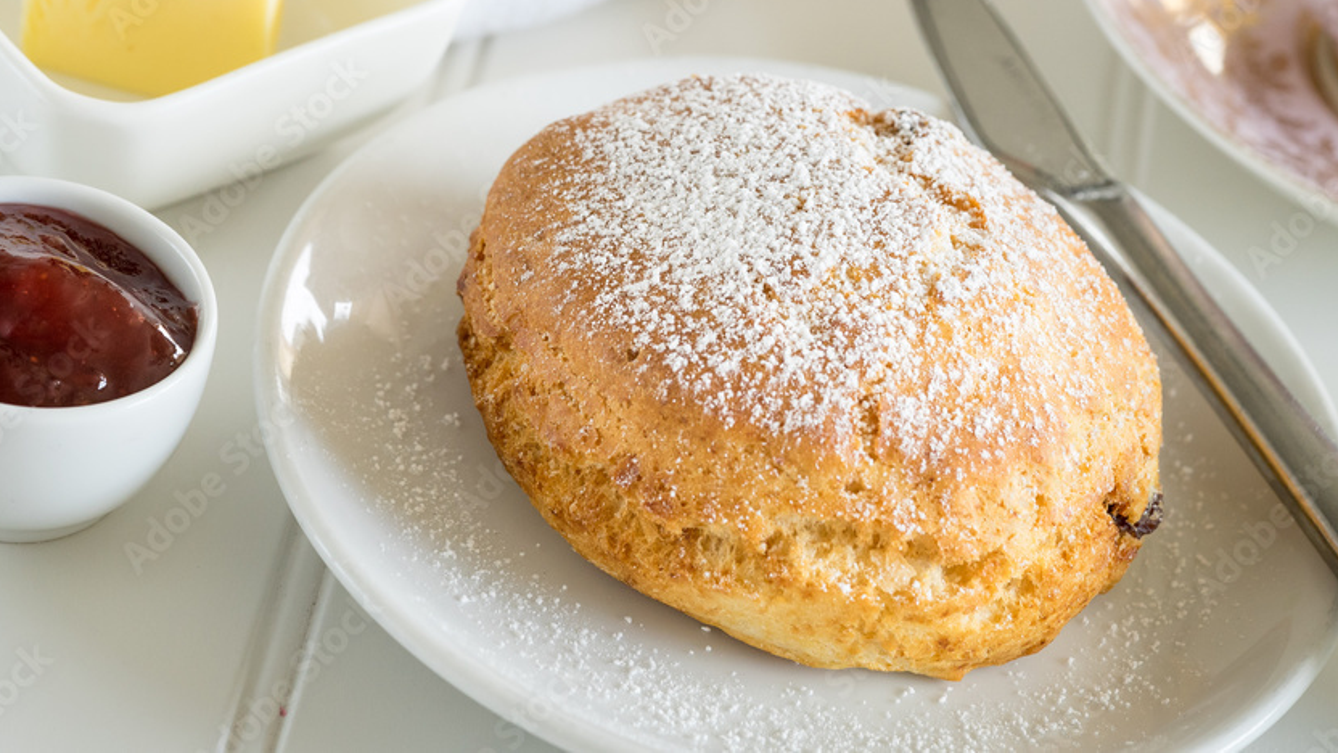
Is the strawberry jam @ (32,309) less than 400 mm out from the lens?
[A] Yes
[B] No
A
From where this photo was taken, how far away is the scone @ (811,375)?
[A] 222 mm
[B] 332 mm
B
Compute the norm of the vector from the scone @ (811,375) to the surface at (367,515).
[A] 66 mm
[B] 258 mm
[C] 164 mm
[D] 104 mm
A
How far back from the lens is the jam in bowl @ (28,349)?
[A] 582 mm
[B] 325 mm
[C] 1045 mm
[D] 1876 mm
B
hey which is further back, the silver knife blade @ (1001,89) or the small white bowl @ (15,440)
[A] the small white bowl
[B] the silver knife blade
B
Camera distance of the surface at (808,401)?
[A] 329 mm
[B] 566 mm
A
